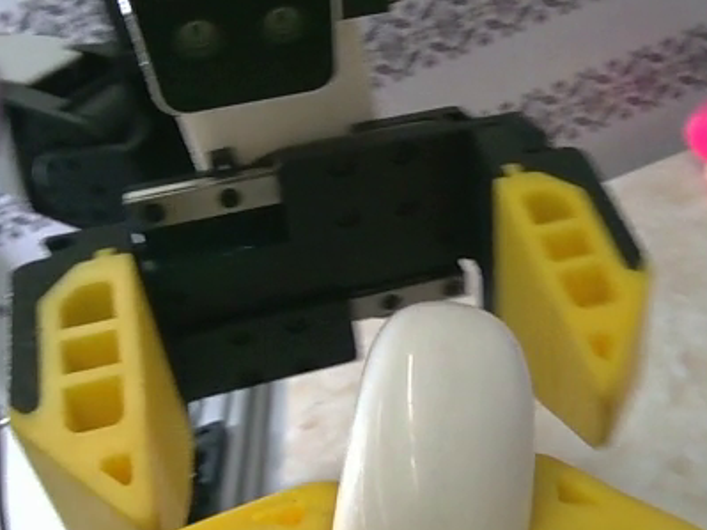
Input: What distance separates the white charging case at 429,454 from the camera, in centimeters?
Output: Roughly 6.6 cm.
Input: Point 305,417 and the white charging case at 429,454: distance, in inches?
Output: Roughly 21.1 in.
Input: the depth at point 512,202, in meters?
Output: Roughly 0.165 m.
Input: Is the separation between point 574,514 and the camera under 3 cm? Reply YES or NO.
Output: NO.
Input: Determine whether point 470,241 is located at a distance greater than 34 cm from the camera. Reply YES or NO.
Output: NO.
